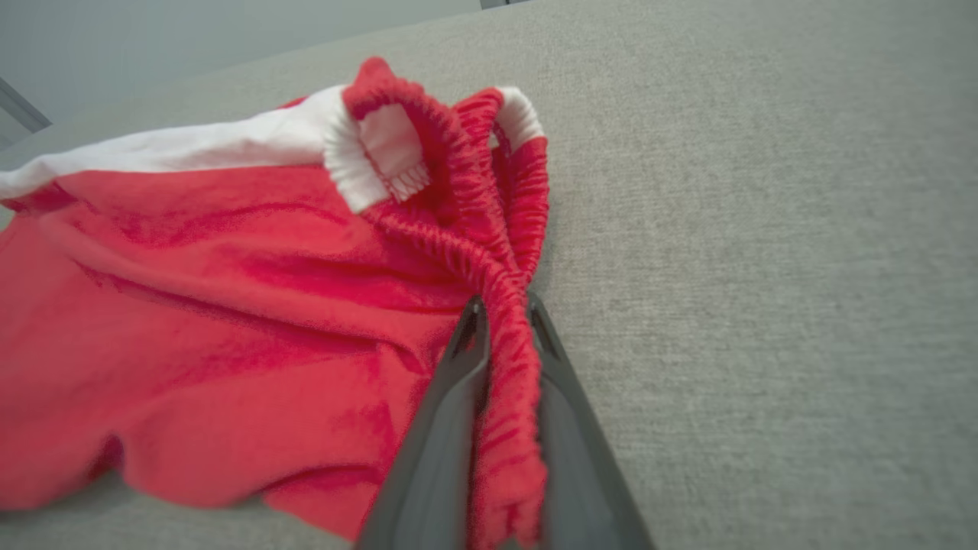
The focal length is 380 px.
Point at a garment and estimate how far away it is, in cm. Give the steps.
Pixel: (249, 258)
Edge pixels: (271, 505), (274, 111)
Size in pixels = sqrt((274 - 271)^2 + (505 - 111)^2) = 394 px
Actual size ≈ 12.3 cm
Depth = focal length * actual size / size in pixels = 380 * 12.3 / 394 = 11.9 cm
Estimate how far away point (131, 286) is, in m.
0.127
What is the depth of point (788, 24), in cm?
17.1
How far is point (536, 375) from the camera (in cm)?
7.3
